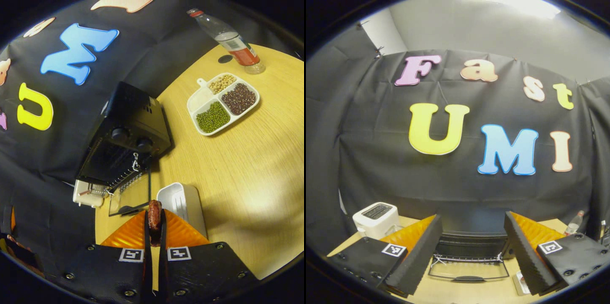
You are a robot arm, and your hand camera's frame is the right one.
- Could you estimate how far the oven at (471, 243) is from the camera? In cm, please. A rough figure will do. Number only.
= 44
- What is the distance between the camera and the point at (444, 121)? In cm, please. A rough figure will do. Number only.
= 74
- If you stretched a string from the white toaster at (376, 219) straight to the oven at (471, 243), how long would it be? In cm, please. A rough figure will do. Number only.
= 40
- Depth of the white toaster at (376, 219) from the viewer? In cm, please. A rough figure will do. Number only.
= 40
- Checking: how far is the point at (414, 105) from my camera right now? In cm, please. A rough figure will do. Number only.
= 73
